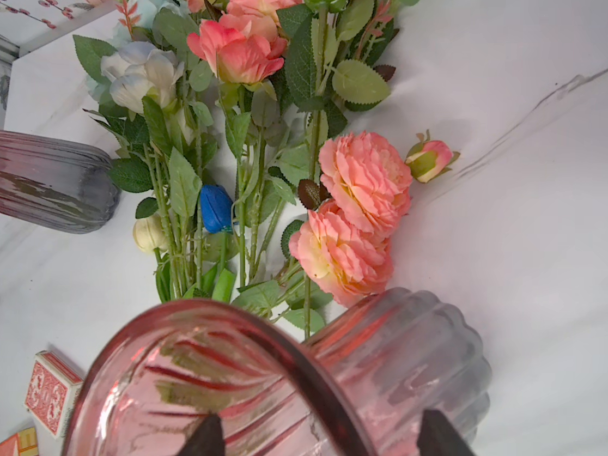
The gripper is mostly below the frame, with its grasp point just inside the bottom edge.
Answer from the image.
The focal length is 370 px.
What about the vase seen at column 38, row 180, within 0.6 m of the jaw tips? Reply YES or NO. YES.
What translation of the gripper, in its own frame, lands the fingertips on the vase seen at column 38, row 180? 0.305 m to the left, then 0.040 m down, then 0.310 m forward.
